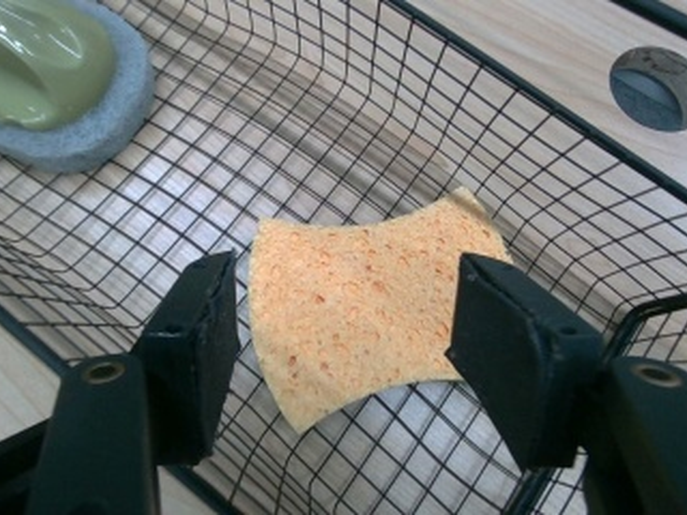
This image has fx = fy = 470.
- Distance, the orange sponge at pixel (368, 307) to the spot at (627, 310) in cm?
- 12.0 cm
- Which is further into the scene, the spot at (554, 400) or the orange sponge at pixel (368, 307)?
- The orange sponge at pixel (368, 307)
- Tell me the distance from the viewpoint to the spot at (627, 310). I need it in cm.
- 20.8 cm
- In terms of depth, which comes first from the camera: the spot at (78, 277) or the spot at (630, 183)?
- The spot at (78, 277)
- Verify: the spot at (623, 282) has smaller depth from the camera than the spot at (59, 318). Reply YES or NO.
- NO
